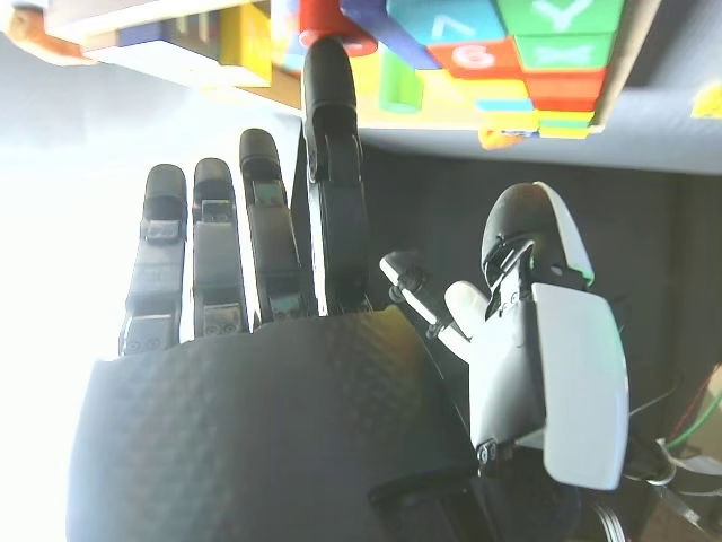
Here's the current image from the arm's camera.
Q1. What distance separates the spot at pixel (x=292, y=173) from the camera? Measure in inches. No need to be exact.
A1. That's 21 in.

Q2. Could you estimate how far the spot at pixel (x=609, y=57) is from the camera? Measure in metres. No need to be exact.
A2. Roughly 0.11 m from the viewpoint.

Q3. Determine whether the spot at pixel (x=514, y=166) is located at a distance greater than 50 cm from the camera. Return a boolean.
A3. true

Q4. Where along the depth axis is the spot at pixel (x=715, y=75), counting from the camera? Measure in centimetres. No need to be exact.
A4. Looks like 19 cm.

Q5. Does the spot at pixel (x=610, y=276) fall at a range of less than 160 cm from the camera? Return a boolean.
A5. true

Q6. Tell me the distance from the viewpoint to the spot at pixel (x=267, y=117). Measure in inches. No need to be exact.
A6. The depth is 19 in.

